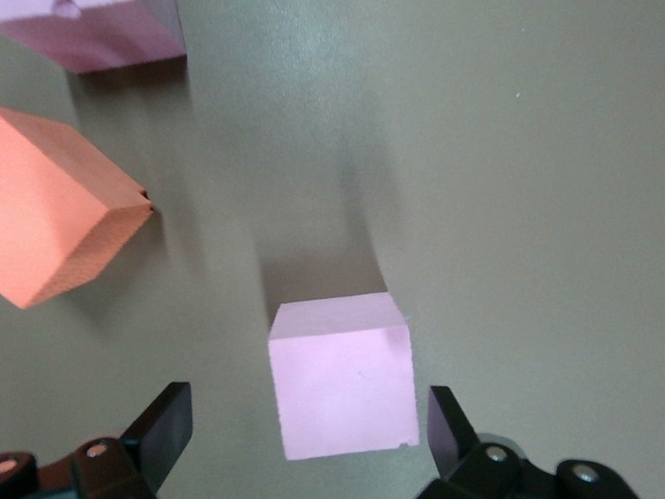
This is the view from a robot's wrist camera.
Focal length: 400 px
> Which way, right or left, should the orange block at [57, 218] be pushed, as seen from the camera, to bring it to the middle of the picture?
right
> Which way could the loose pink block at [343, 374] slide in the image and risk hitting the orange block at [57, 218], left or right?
left
